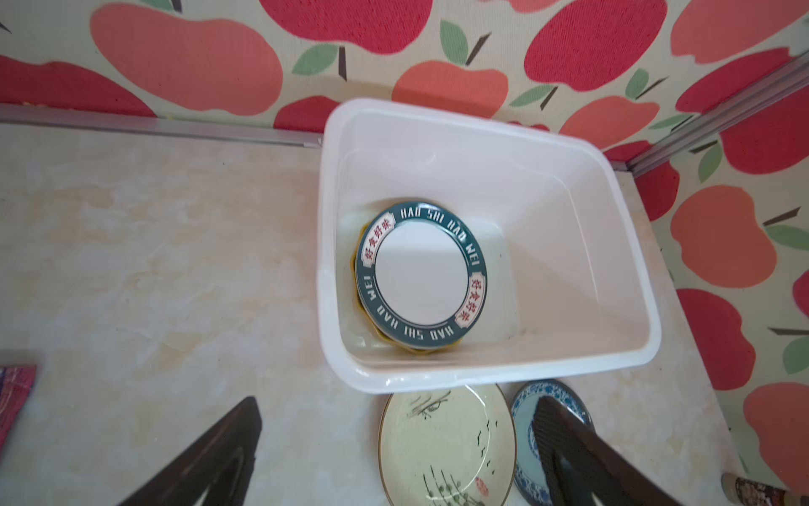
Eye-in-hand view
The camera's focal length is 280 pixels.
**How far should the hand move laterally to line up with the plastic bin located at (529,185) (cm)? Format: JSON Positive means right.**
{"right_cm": 17.9}

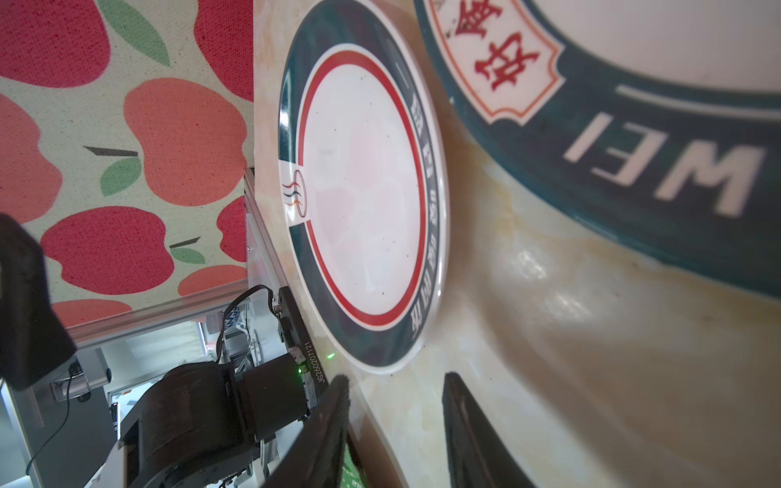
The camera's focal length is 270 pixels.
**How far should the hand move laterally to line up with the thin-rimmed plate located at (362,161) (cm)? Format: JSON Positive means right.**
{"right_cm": -1.6}

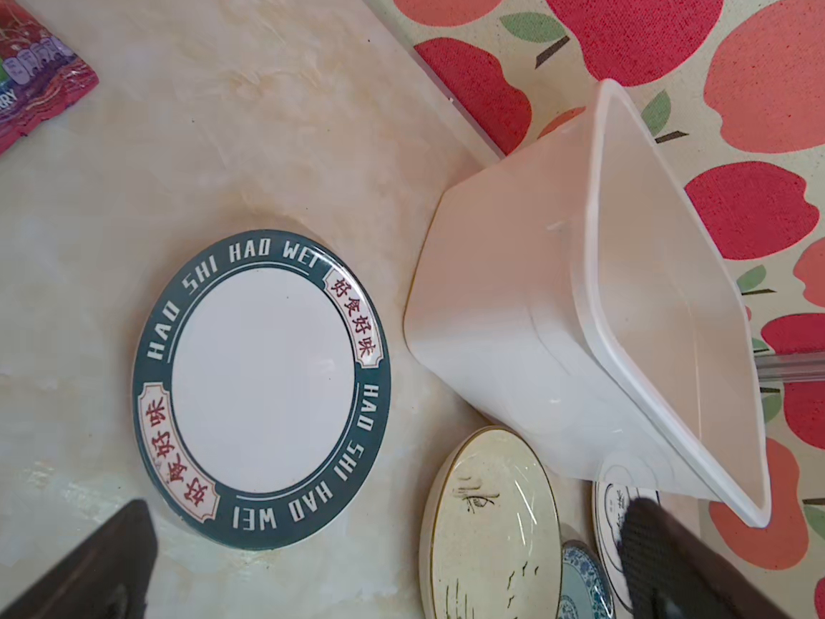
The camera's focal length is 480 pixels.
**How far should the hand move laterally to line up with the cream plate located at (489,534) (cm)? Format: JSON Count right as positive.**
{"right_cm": 8.4}

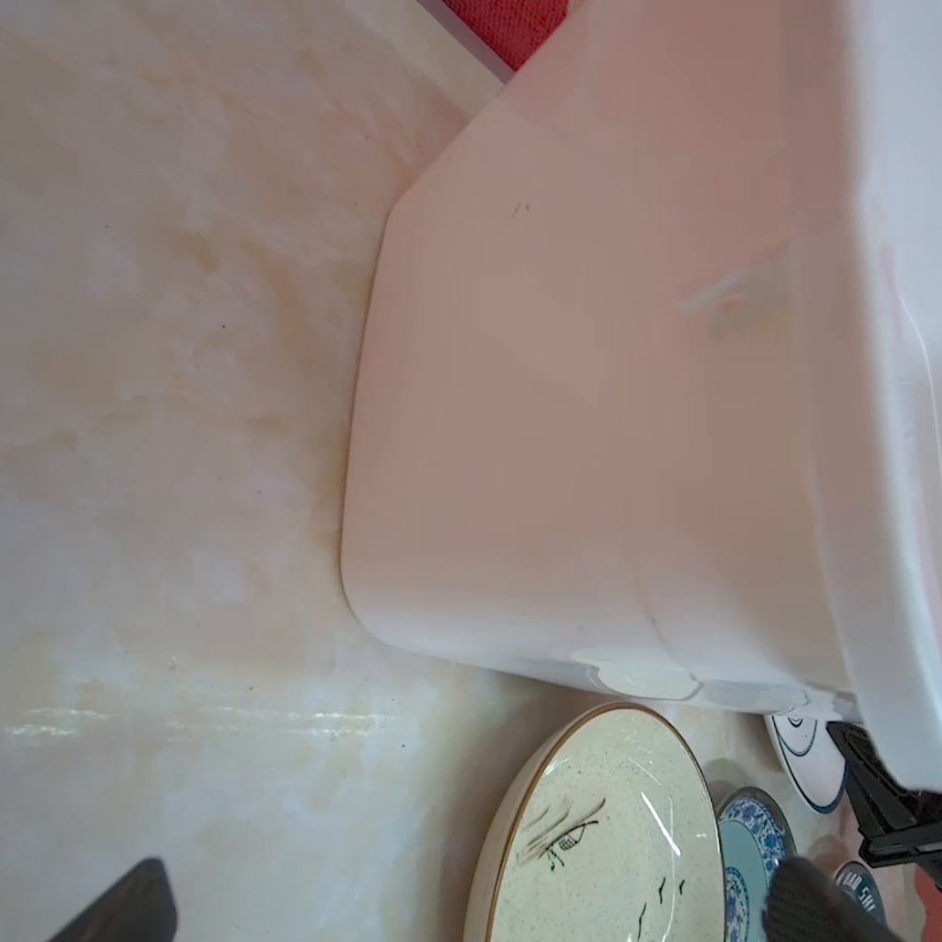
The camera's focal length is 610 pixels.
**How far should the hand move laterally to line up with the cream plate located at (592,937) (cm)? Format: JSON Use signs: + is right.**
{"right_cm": 5.4}

